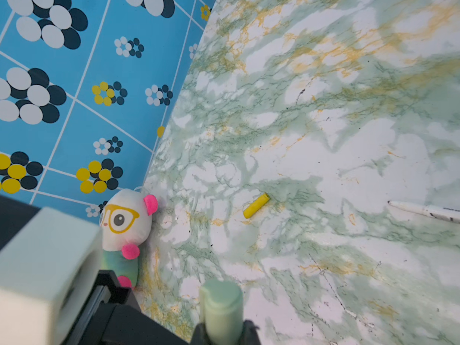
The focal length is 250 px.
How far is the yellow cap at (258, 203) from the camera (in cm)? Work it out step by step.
True size ≈ 4.2 cm
Opposite edges: (244, 216), (268, 195)
Apparent size = √((268 - 244)² + (216 - 195)²) = 32 px
Depth = focal length · true size / apparent size = 250 · 4.2 / 32 = 32.8 cm
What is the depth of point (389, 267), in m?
0.23
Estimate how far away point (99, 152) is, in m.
0.56
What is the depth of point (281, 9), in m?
0.41
